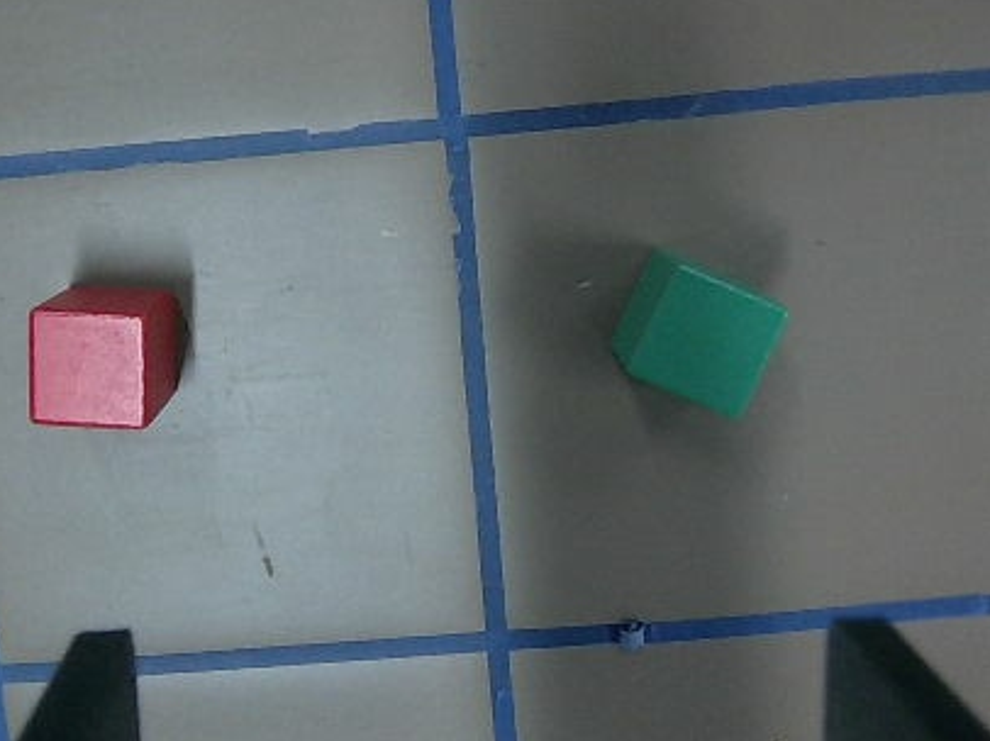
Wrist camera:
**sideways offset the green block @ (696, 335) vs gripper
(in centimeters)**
10.8 cm to the right

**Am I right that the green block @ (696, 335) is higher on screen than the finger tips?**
yes

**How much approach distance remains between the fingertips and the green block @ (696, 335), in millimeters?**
285 mm

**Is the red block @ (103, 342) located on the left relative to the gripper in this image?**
yes

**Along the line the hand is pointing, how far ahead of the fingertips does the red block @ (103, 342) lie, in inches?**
11.6 in

